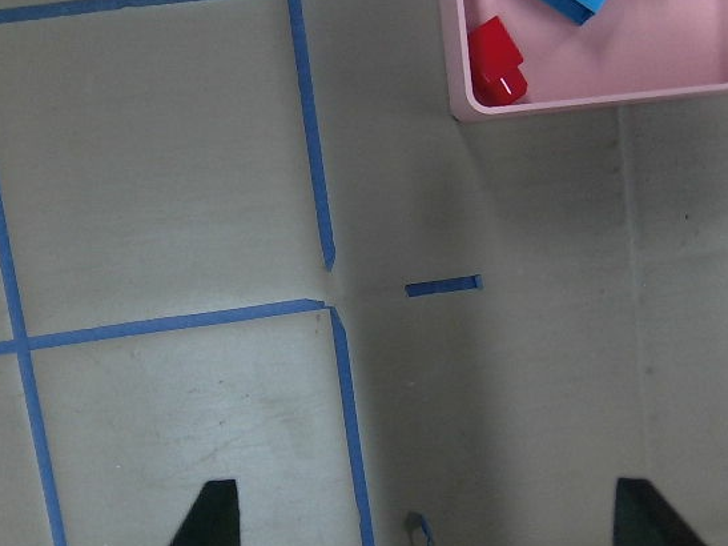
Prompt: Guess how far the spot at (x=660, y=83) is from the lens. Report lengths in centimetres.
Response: 46.9 centimetres

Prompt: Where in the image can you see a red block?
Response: (x=498, y=64)

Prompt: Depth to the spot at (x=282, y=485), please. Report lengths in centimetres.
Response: 49.4 centimetres

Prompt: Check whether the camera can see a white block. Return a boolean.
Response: False

